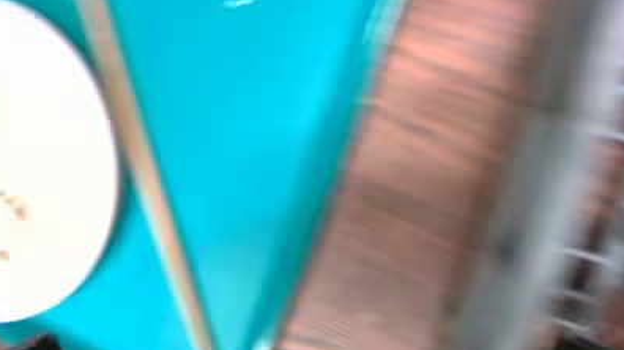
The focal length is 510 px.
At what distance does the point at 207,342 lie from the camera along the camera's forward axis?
28.8cm

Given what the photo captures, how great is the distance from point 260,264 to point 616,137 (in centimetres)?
17.6

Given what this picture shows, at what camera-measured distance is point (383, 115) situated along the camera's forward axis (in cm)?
24.9

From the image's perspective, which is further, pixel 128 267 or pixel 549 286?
pixel 128 267

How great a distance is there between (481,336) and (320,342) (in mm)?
108

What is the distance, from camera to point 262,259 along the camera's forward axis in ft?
0.894

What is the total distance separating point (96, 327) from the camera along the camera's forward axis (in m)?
0.306

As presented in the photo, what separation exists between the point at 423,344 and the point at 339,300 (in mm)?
47

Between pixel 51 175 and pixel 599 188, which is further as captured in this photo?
pixel 51 175

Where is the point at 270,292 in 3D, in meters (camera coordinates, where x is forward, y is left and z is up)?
(0.274, 0.022, -0.063)

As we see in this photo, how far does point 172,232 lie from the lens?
0.282 m

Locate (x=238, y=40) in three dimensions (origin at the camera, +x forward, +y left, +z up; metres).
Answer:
(0.259, 0.037, 0.068)

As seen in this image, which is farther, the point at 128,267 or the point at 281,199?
the point at 128,267

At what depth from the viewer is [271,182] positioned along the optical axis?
0.870ft

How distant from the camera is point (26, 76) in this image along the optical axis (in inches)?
11.32

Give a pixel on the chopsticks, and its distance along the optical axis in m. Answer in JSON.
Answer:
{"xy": [137, 152], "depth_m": 0.279}

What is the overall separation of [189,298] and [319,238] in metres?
0.084

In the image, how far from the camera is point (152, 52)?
10.73 inches
